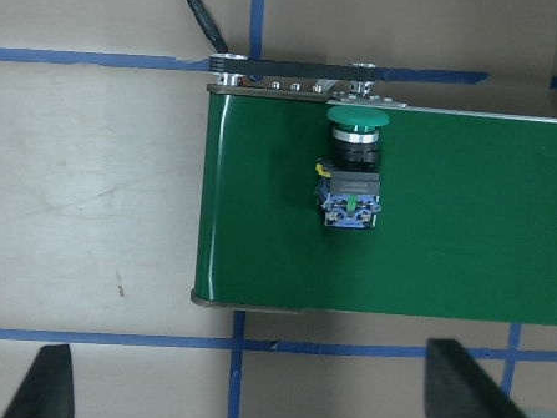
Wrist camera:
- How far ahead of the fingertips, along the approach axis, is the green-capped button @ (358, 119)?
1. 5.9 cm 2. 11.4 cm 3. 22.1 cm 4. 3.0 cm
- 3
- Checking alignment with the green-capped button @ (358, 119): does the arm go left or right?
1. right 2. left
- 1
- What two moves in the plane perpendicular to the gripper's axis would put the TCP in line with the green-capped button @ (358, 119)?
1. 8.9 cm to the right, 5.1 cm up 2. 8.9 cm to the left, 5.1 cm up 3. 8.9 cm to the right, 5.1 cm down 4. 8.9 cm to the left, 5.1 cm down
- 1
